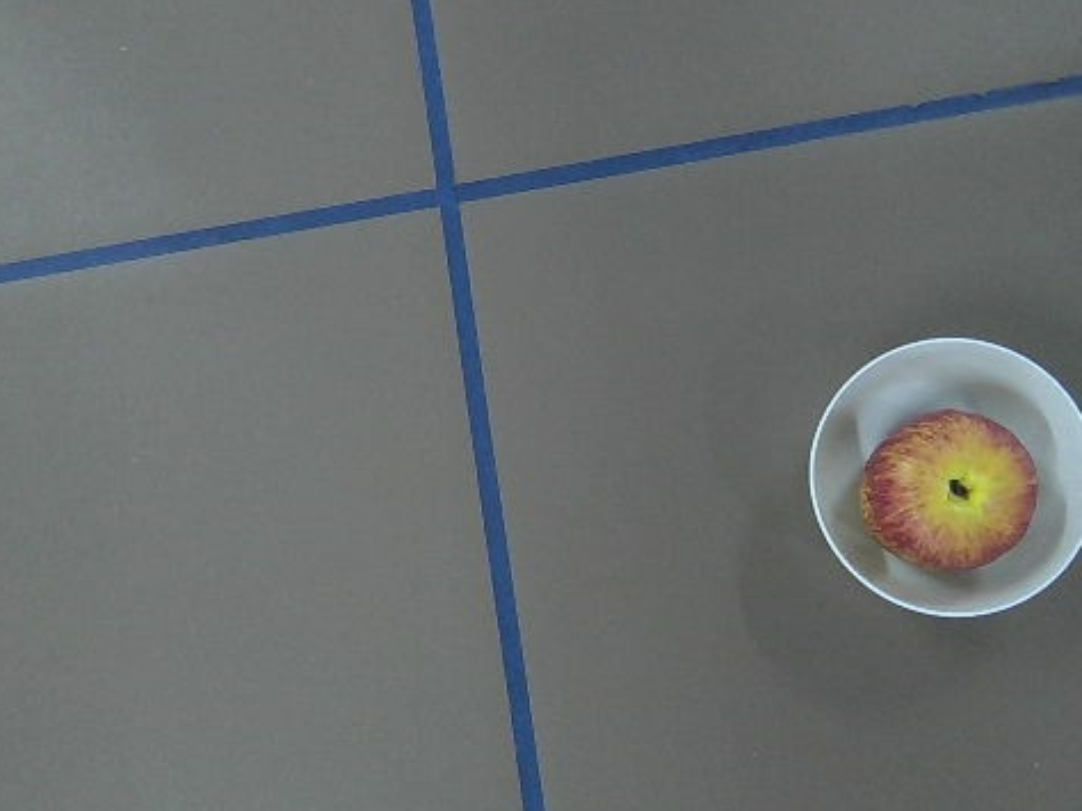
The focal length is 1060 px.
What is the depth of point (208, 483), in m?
0.538
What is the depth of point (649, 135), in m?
0.537
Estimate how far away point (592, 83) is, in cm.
54.3
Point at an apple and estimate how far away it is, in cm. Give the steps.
Position in the image: (948, 492)
Endpoints: (949, 410), (949, 569)
Span in the image = 569 - 410 = 159 px
Physical span: about 6.8 cm
Depth = focal length * physical span / span in the image = 1060 * 6.8 / 159 = 45.3 cm
